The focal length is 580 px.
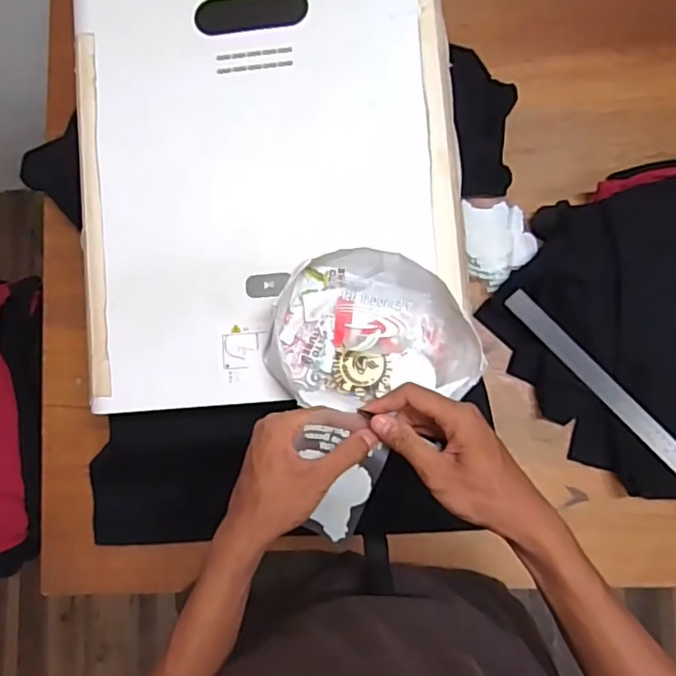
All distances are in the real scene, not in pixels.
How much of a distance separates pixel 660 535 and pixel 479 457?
449 mm

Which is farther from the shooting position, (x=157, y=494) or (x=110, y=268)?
(x=157, y=494)

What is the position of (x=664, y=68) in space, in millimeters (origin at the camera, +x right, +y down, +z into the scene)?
(417, -345, 816)

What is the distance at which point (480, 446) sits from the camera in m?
0.428

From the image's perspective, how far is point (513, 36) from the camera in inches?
32.03

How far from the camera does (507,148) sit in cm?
80.7

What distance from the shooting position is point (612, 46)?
0.817 meters

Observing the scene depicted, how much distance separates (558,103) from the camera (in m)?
0.809

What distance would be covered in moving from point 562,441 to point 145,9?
70.3 cm

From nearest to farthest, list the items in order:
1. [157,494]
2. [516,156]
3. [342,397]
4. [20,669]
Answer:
1. [342,397]
2. [157,494]
3. [516,156]
4. [20,669]

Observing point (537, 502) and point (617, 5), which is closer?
point (537, 502)

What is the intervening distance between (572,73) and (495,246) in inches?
9.87

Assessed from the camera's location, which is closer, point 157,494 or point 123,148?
point 123,148

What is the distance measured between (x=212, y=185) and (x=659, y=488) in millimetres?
626

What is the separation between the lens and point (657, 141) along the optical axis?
2.647 ft

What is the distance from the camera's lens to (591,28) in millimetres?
822

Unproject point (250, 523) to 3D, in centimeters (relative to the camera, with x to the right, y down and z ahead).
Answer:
(-6.6, 13.8, 41.4)

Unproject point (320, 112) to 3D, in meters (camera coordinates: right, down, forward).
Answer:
(-0.021, -0.238, 0.630)

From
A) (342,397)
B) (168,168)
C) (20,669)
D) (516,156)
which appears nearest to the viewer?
(342,397)

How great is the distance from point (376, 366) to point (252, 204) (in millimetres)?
217

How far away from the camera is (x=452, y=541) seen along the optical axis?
2.412ft

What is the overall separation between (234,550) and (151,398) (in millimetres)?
236

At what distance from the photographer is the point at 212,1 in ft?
2.128
